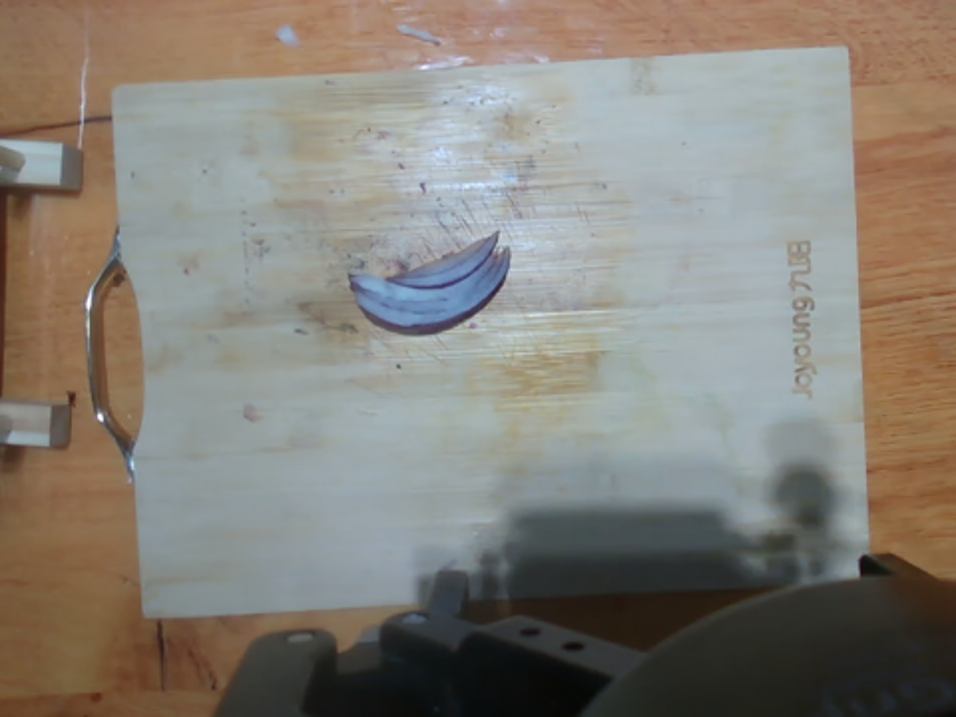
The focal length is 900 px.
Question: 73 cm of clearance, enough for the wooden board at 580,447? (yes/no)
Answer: Yes

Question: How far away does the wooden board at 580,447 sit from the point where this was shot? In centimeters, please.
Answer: 41 cm

